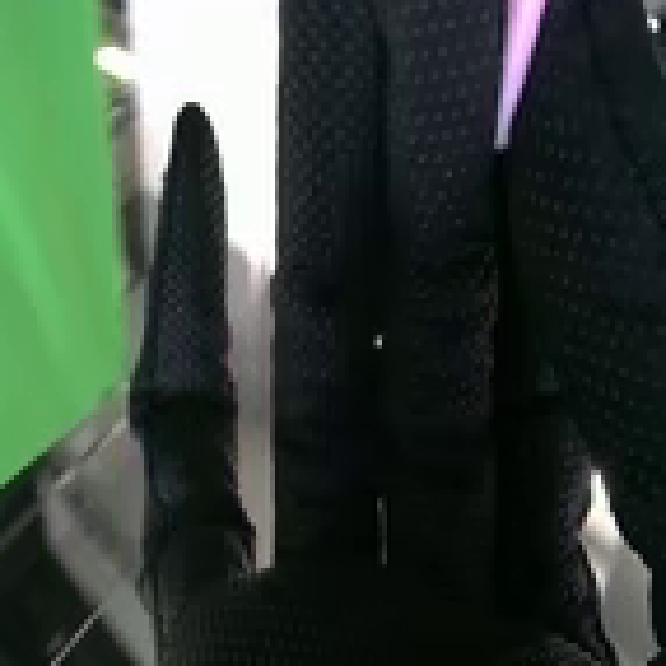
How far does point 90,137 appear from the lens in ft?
4.545

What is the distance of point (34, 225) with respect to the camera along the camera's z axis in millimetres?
1344

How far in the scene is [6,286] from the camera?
52.58 inches

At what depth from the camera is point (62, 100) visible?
1309mm
